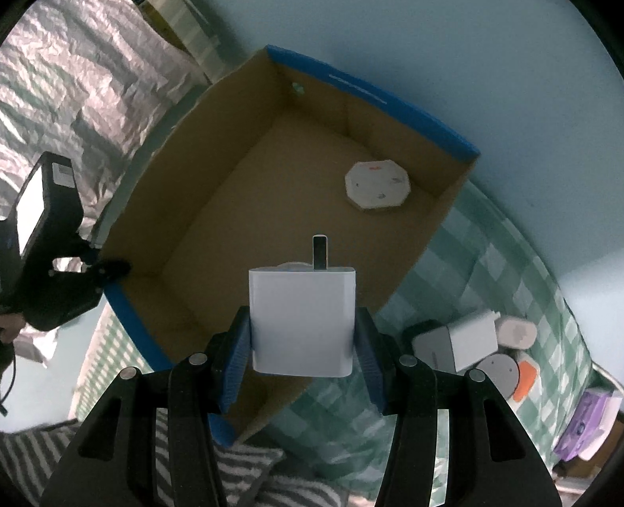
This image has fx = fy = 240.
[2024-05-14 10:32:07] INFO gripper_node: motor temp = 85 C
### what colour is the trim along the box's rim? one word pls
Blue

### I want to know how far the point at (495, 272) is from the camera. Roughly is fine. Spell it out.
twenty-three centimetres

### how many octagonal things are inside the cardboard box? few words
Just one

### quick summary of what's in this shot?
A gripper holds a white charger-like block over an open cardboard box, with a green checked cloth and several small white items off to the side.

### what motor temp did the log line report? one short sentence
The motor temp was 85 C.

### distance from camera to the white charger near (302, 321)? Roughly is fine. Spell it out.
ten centimetres

